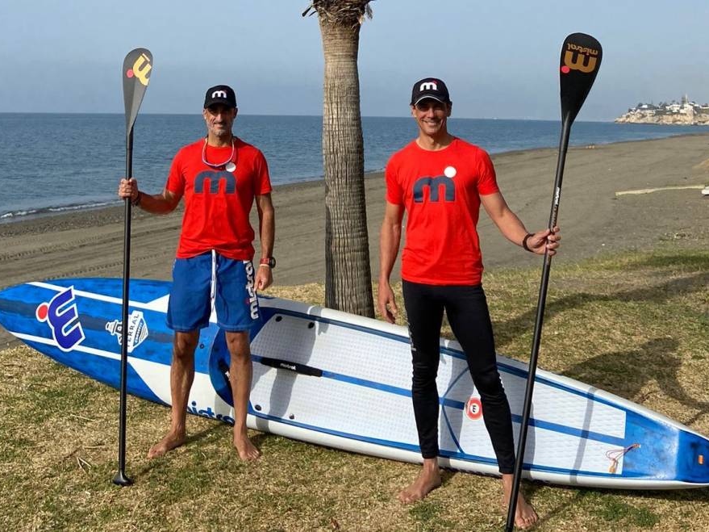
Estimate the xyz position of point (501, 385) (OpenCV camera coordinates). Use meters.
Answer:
(0.78, 0.63, 4.22)

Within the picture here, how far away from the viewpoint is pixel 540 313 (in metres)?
3.92

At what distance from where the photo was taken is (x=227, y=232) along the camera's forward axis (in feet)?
15.3

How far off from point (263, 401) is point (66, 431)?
54.1 inches

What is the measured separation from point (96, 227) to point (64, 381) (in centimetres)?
1337

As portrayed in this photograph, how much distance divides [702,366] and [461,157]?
357 cm

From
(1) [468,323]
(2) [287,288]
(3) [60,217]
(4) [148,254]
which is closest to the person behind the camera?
(1) [468,323]

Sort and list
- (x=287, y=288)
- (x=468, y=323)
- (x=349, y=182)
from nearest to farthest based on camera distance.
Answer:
(x=468, y=323) → (x=349, y=182) → (x=287, y=288)

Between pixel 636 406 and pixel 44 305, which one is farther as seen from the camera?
pixel 44 305

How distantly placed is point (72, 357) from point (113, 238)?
1082cm

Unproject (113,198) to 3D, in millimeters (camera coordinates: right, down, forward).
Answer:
(-8595, -2387, 27917)

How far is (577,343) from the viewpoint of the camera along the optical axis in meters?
6.98

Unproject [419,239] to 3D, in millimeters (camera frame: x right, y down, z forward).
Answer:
(334, -138, 4129)

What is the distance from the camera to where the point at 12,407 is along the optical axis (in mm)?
5746

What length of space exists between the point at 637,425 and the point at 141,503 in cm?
288

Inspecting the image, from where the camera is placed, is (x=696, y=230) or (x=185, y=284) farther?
(x=696, y=230)

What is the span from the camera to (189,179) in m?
4.69

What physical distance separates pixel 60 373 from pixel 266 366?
2.07m

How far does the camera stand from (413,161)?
4.11 meters

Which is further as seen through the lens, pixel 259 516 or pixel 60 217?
pixel 60 217

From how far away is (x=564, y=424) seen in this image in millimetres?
4773

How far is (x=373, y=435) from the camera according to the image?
503 cm

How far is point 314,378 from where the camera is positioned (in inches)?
209
